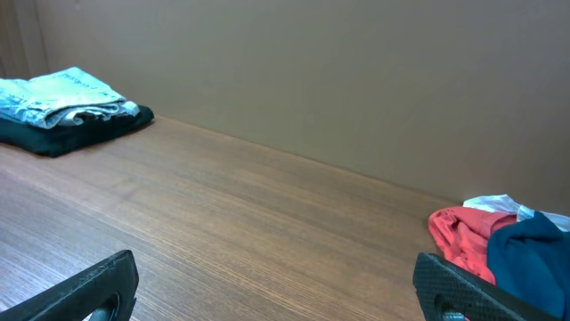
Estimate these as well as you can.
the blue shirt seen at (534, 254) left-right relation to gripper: Right.
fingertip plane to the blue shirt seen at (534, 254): 22.5 centimetres.
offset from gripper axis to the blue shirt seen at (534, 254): 33.4 centimetres right; 20.1 centimetres down.
